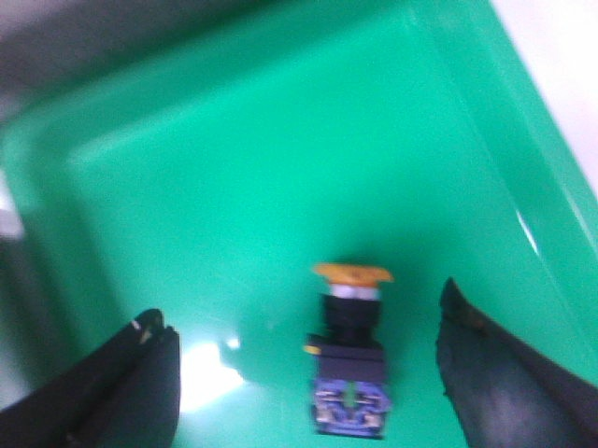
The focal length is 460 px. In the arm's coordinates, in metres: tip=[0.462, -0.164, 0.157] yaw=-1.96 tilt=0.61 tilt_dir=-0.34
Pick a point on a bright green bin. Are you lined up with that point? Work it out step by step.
Bright green bin: at (380, 133)
Going straight down, the gripper lands at: (315, 334)
Error right in the picture ≈ 0.040 m
Error up in the picture ≈ 0.110 m
Picture right, in the arm's axes = (cos(yaw), sin(yaw)) = (cos(-1.96), sin(-1.96)) = (-0.379, -0.925)
Picture up, in the arm's axes = (-sin(yaw), cos(yaw)) = (0.925, -0.379)
Move = error right × picture right + error up × picture up = 0.040 × (-0.379, -0.925) + 0.110 × (0.925, -0.379) = (0.087, -0.079) m
Target = tip + move = (0.462, -0.164) + (0.087, -0.079) = (0.549, -0.243) m
Distance to move = √(0.087² + (-0.079)²) = 0.118 m
Lined up (within 0.02 m)? 0.118 ≥ 0.02, so no
